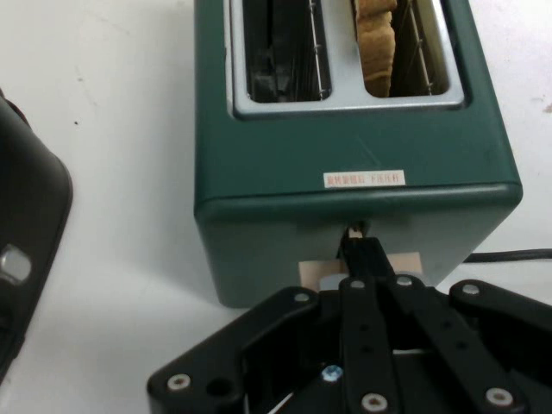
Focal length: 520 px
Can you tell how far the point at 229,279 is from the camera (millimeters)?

265 mm.

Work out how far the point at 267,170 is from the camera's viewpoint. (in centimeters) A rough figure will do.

19 cm.

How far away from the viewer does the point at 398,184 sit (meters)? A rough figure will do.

0.19 m.

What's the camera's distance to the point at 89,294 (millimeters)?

334 mm.

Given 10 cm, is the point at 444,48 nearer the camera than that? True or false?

False.

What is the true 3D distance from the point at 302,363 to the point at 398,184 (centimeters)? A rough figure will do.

8 cm.

